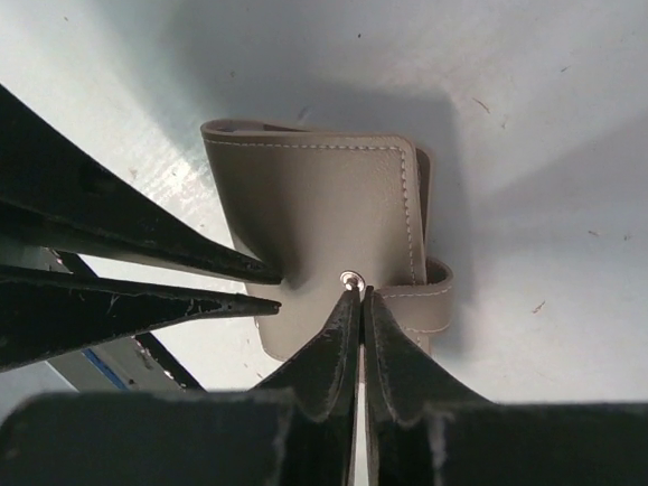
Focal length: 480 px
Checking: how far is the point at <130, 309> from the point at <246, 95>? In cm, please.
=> Roughly 7.8 centimetres in a straight line.
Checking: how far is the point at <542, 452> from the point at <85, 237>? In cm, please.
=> Roughly 11.5 centimetres in a straight line.
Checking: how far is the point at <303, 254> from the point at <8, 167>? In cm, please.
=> Roughly 9.1 centimetres in a straight line.
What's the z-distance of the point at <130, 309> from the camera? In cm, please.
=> Around 12.7 centimetres.
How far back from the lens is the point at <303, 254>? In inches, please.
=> About 6.6 inches from the camera.
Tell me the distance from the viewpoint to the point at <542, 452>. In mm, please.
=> Around 30 millimetres.
